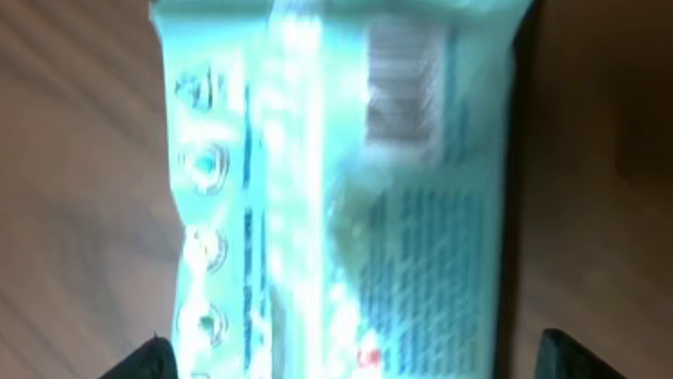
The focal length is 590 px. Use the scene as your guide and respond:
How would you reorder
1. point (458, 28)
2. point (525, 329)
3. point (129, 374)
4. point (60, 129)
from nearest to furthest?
point (129, 374) < point (458, 28) < point (525, 329) < point (60, 129)

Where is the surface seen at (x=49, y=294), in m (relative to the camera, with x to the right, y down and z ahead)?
(-0.089, 0.033, 0.185)

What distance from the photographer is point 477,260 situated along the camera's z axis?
123mm

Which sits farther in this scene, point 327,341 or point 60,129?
point 60,129

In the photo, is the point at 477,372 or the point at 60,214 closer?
the point at 477,372

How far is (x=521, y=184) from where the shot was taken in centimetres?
13.3

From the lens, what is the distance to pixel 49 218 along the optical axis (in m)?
0.179

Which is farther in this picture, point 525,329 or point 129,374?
point 525,329

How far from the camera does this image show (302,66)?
4.88 inches

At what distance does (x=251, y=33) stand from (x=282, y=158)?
2.8 cm

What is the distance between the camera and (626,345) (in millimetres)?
134

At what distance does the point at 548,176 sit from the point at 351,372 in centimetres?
6.2

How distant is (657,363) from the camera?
0.436 feet

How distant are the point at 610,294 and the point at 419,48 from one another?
7.1cm

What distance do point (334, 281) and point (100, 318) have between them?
0.296 feet

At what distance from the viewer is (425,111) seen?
0.119 m

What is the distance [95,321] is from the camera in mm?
182

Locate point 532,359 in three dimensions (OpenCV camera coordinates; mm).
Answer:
(47, 41, 142)

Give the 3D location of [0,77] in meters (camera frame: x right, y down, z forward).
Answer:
(-0.099, -0.033, 0.173)

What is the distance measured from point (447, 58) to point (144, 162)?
90 millimetres

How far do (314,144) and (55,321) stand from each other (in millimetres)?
116

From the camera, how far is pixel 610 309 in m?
0.133

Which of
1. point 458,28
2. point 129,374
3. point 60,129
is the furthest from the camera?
point 60,129
